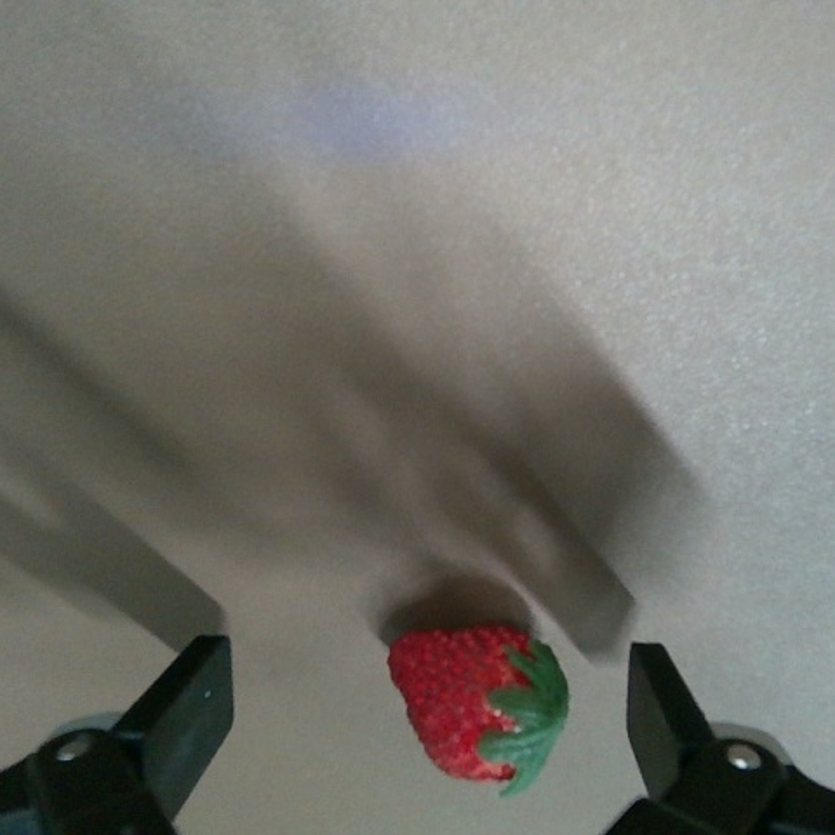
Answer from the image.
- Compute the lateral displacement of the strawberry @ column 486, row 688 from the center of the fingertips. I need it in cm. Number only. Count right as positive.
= 1.3
